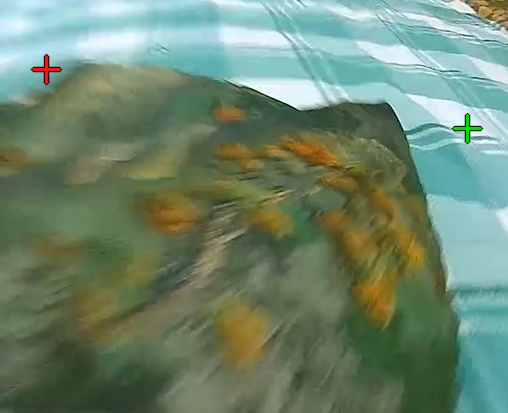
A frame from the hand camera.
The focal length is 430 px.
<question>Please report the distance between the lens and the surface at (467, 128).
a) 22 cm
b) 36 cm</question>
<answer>b</answer>
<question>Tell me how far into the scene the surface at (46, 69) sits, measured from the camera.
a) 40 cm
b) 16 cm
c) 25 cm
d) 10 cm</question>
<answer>a</answer>
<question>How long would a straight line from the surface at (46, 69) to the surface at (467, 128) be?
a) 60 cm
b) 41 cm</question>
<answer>b</answer>
